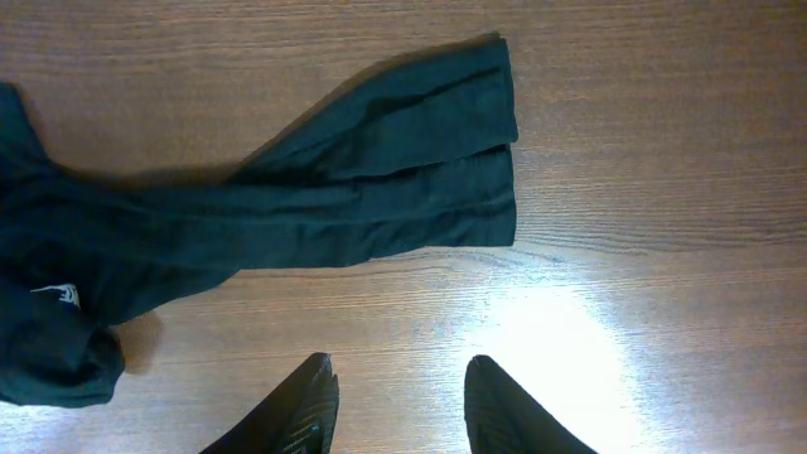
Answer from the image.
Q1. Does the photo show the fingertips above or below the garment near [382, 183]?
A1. Below.

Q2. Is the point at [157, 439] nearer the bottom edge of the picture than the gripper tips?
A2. Yes.

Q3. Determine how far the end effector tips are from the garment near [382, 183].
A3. Approximately 23.2 centimetres.

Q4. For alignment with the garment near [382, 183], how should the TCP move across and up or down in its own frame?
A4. Left by 1.5 centimetres, then down by 3.1 centimetres.

